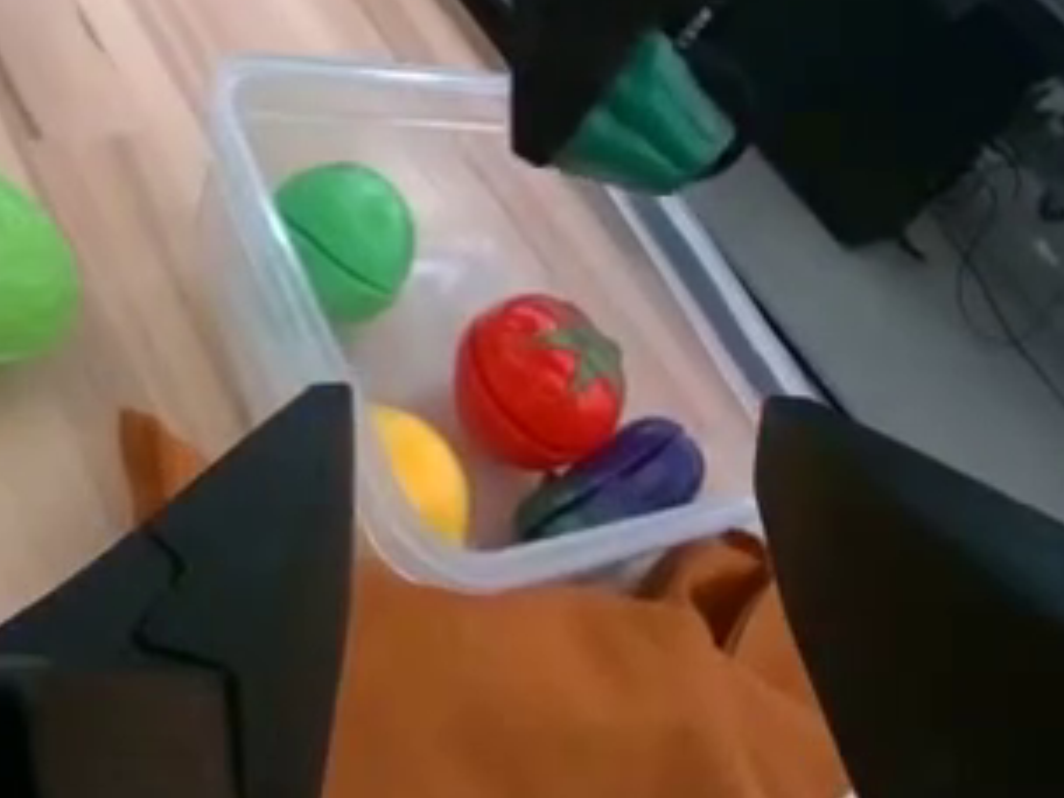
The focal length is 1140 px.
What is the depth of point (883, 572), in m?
0.083
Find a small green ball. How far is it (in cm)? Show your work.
Position in the image: (344, 208)
Opposite edges: (324, 165), (386, 306)
Span in the image = √((386 − 324)² + (306 − 165)²) = 154 px
True span ≈ 4.7 cm
Depth = focal length × true span / span in the image = 1140 × 4.7 / 154 = 34.8 cm
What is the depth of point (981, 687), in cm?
7.2
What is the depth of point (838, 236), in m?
2.578
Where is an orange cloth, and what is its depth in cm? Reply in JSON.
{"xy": [575, 726], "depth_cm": 24.6}
